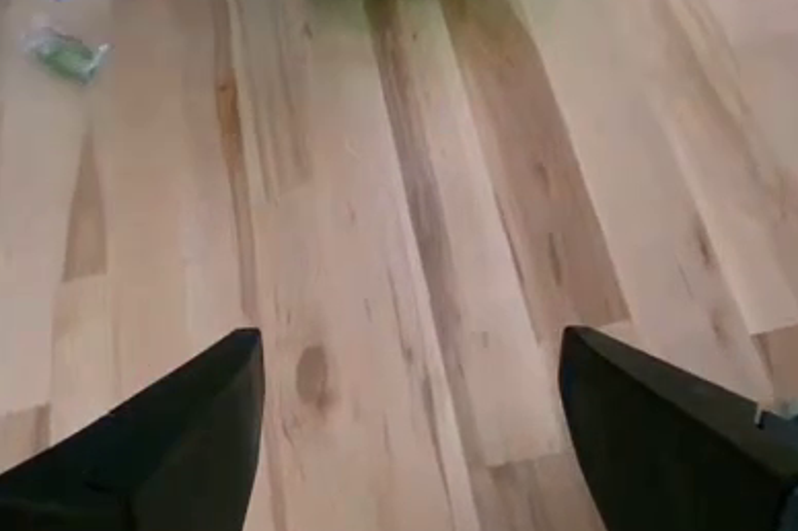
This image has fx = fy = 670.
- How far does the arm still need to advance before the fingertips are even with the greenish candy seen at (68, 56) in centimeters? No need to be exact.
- Only counting the approach direction, the greenish candy seen at (68, 56) is forward of the fingertip plane by 38 cm.
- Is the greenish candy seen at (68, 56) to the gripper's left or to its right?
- In the photo, the greenish candy seen at (68, 56) is found to the left of the gripper.
